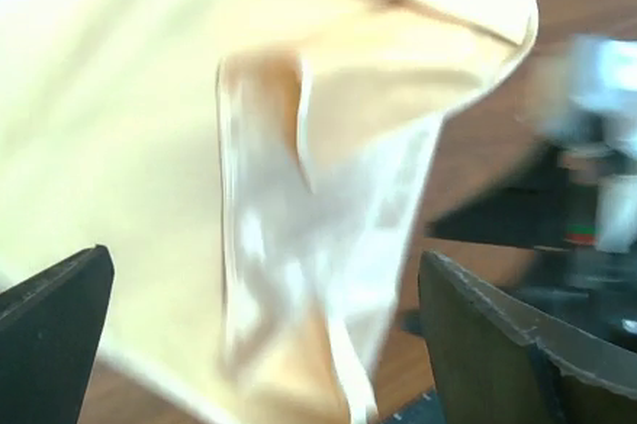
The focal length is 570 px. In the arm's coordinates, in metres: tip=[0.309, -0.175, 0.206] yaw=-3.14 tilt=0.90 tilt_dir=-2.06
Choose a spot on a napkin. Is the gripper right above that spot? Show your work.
Napkin: pixel (208, 87)
Spot straight below the gripper: (92, 187)
Gap right in the picture ≈ 0.069 m
Gap up in the picture ≈ 0.058 m
Picture right, in the arm's axes = (cos(yaw), sin(yaw)) = (cos(-3.14), sin(-3.14)) = (-1.000, -0.002)
Picture up, in the arm's axes = (-sin(yaw), cos(yaw)) = (0.002, -1.000)
Move = gap right × picture right + gap up × picture up = 0.069 × (-1.000, -0.002) + 0.058 × (0.002, -1.000) = (-0.069, -0.058) m
New position = tip + move = (0.309, -0.175) + (-0.069, -0.058) = (0.240, -0.233) m
Distance to move = √((-0.069)² + (-0.058)²) = 0.090 m
Lined up (within 0.02 m)? 0.090 ≥ 0.02, so no
